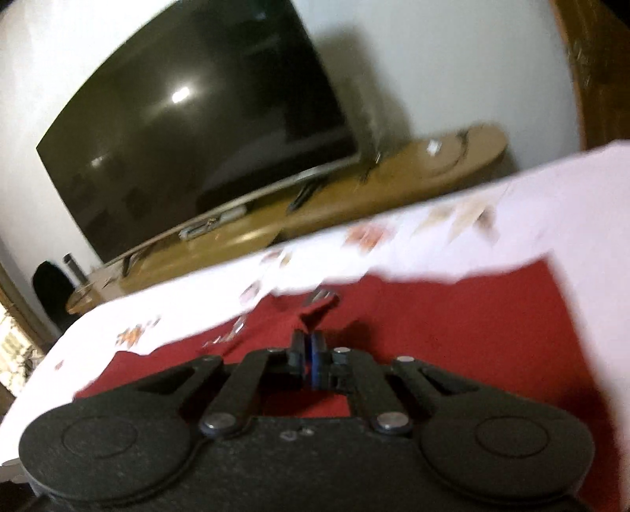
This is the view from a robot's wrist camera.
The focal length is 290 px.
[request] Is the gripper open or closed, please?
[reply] The gripper looks closed, with its fingers together.
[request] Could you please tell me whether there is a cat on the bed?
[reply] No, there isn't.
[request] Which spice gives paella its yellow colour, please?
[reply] Saffron.
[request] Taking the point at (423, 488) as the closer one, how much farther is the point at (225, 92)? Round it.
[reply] Roughly 65 cm.
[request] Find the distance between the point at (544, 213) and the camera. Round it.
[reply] Roughly 26 cm.
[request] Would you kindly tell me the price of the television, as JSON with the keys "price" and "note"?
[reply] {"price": null, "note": "The photo can't show what the television cost, so I can't tell."}
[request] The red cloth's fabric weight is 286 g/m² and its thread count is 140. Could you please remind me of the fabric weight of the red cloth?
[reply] The red cloth's fabric weight is 286 g/m².
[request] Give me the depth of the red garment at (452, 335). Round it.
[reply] Roughly 20 cm.
